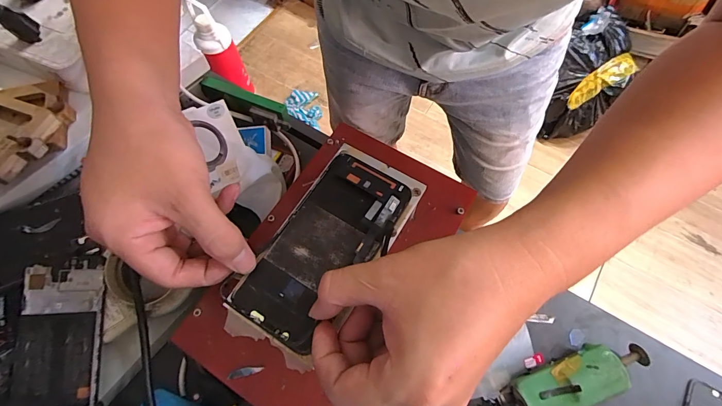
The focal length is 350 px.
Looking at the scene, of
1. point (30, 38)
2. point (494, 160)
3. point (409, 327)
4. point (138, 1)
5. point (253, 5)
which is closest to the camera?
point (409, 327)

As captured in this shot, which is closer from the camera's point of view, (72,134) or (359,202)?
(359,202)

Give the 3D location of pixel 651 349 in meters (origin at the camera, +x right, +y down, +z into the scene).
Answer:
(0.291, 0.146, 0.351)

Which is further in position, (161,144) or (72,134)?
(72,134)

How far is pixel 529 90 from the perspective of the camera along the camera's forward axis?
1.708 feet

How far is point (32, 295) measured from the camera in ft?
1.06

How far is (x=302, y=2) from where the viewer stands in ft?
5.54

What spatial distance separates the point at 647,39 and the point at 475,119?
3.985 ft

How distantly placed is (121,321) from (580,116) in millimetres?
1436

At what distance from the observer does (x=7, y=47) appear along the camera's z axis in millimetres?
370

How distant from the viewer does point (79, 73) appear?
14.46 inches

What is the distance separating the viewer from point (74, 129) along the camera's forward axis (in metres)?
0.38

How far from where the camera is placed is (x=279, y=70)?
1.51m

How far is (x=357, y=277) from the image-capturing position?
20.1 cm

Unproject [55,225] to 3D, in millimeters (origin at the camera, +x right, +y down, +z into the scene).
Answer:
(-307, 23, 354)

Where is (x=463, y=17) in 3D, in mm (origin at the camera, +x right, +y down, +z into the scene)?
(95, -172, 326)

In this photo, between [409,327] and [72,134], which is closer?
[409,327]

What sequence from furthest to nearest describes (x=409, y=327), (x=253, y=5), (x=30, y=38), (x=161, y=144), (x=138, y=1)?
(x=253, y=5) → (x=30, y=38) → (x=138, y=1) → (x=161, y=144) → (x=409, y=327)

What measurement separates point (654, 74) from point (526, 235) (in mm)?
166

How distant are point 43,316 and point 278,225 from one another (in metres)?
0.23

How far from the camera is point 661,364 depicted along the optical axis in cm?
34.8

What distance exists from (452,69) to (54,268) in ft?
1.62

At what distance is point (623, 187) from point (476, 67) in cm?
32.5
